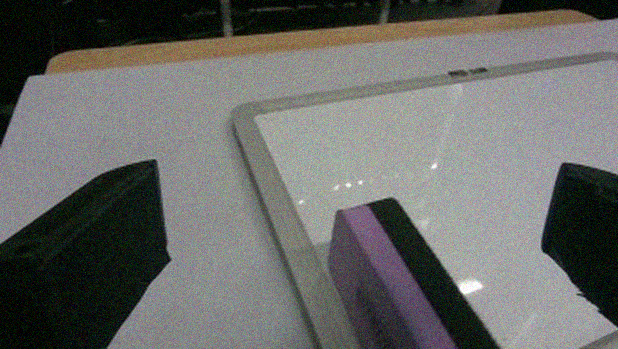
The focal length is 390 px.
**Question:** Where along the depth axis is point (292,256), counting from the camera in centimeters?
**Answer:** 21.3 centimetres.

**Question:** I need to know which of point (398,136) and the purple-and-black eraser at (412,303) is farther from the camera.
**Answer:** Point (398,136).

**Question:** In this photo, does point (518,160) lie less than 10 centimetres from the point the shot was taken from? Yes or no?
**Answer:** No.

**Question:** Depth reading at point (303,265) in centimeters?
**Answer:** 20.9 centimetres.

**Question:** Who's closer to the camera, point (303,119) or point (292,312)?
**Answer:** Point (292,312).

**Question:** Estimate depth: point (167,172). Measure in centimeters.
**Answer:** 26.5 centimetres.

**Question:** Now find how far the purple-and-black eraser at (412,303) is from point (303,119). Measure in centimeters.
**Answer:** 20.0 centimetres.

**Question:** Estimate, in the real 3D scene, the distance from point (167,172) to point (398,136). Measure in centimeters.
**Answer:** 17.1 centimetres.

